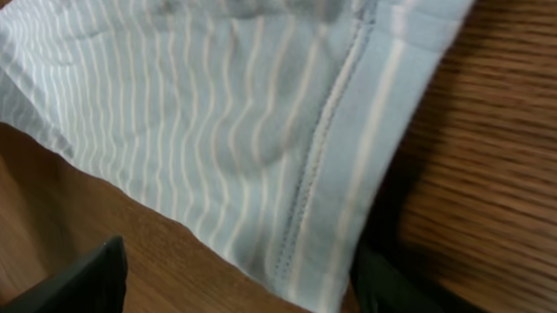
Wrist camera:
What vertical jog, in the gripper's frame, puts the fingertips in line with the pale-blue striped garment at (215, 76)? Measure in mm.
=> It's 41 mm up.
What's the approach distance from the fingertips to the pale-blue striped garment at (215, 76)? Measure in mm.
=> Roughly 45 mm ahead of the tips.
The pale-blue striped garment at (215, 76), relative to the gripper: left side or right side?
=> Left, no doubt.
